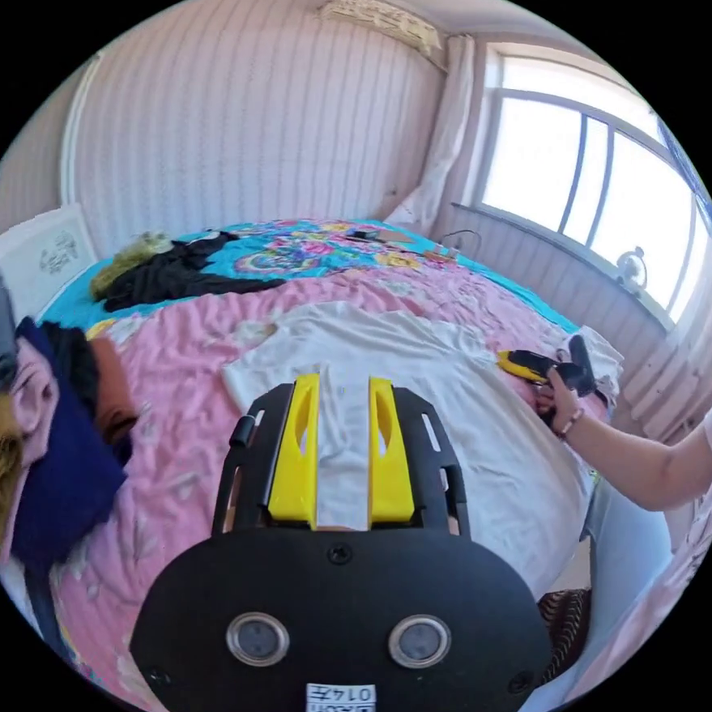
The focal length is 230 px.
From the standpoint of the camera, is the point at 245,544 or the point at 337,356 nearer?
the point at 245,544

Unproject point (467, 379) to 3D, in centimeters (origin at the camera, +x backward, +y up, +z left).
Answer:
(-42.0, -4.3, -22.2)

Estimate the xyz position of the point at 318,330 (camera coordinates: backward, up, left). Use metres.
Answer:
(-0.463, 0.054, 0.076)

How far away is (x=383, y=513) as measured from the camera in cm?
5.7

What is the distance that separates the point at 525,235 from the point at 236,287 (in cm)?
199.7

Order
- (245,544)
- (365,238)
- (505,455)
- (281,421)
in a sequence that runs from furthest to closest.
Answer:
(365,238), (505,455), (281,421), (245,544)

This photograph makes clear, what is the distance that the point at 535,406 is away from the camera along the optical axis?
0.387 meters

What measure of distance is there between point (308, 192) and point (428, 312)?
5.280 ft

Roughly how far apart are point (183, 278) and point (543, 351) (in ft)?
3.893

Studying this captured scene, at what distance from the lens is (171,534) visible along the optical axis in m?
0.149

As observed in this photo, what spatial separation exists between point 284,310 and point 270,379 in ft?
0.725

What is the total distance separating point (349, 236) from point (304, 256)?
0.490 m

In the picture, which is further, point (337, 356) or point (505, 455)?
point (337, 356)

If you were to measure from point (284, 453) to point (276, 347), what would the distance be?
363mm

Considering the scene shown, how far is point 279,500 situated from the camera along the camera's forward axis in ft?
0.192

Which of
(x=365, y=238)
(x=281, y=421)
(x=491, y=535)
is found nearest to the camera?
(x=281, y=421)

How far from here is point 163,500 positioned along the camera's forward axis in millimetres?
177

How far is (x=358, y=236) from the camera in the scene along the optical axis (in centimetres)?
124.0

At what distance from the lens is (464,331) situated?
55.9 cm

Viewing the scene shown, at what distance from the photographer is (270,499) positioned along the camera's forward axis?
0.058 metres

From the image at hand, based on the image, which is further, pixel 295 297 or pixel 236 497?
pixel 295 297

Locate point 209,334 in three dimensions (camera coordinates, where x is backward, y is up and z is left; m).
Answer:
(-0.417, 0.050, 0.304)

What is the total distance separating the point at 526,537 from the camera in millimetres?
194
